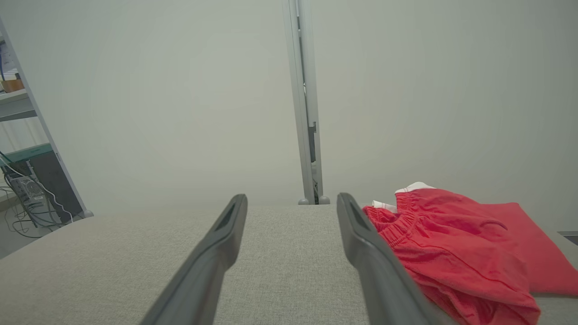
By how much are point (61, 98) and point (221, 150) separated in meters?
0.604

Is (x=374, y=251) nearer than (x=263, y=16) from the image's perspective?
Yes

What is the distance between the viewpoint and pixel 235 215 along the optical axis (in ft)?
0.294

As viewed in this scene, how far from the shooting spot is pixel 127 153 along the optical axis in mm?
792

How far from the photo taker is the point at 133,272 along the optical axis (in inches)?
12.74

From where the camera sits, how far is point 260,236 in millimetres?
364

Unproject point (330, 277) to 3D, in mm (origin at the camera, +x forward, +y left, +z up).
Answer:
(265, -52, -140)

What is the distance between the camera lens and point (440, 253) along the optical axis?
0.198 meters

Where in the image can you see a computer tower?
(27, 190)

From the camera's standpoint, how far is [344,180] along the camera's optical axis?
29.04 inches

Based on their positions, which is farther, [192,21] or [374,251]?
[192,21]

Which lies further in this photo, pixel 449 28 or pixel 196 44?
pixel 196 44

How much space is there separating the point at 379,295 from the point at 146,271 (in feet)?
1.222

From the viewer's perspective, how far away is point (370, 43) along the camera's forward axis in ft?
1.965

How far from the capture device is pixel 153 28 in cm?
65.2

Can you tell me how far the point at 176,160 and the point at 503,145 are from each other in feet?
3.372

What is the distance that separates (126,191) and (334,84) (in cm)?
86.2

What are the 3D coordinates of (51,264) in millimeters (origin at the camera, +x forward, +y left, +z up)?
(385, 438, -190)
